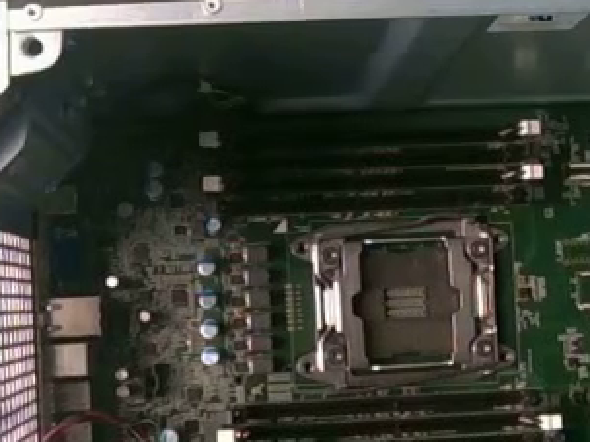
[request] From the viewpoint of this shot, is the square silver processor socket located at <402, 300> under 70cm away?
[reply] yes
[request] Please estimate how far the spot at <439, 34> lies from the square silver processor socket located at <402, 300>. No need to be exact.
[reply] Roughly 14cm in a straight line.
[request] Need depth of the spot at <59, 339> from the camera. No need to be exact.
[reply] 33cm.
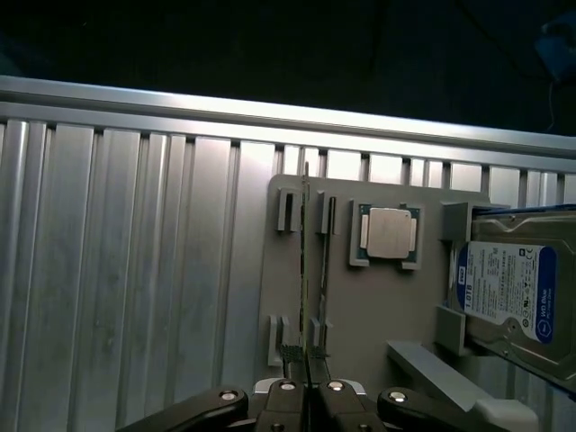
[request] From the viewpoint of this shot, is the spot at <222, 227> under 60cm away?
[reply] yes
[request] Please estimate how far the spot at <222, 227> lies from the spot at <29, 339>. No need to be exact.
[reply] Roughly 19cm in a straight line.
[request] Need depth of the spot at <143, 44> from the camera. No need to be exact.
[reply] 115cm.
